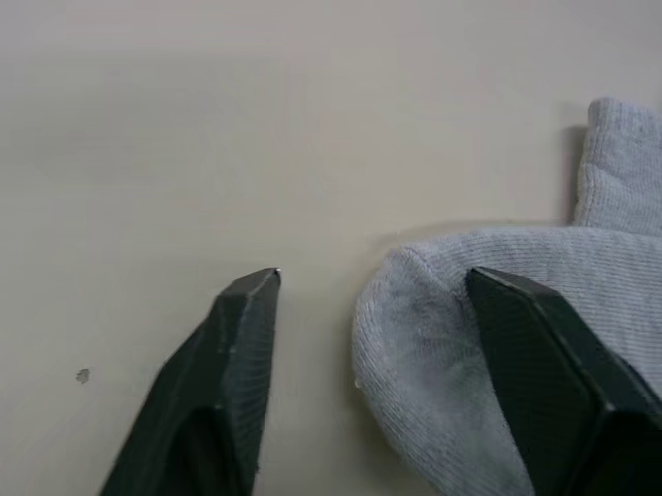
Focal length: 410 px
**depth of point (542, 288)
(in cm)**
7.8

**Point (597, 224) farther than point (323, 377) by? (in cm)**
2.2

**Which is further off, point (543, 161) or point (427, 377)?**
point (543, 161)

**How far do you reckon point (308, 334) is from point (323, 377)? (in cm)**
1.1

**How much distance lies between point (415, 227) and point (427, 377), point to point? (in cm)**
4.0

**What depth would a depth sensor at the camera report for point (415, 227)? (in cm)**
11.3

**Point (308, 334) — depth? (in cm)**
9.8

